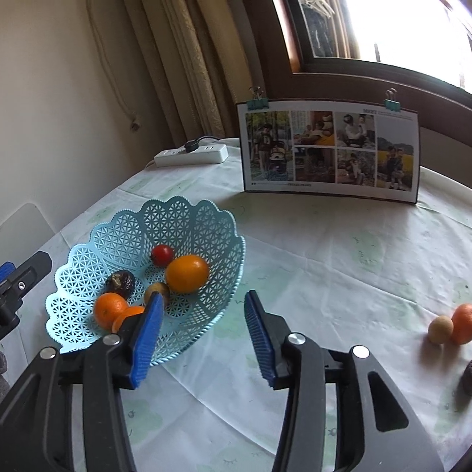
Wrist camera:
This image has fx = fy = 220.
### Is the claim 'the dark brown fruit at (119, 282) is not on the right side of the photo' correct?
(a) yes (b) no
(a) yes

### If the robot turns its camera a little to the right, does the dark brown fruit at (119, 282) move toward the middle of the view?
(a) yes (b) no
(b) no

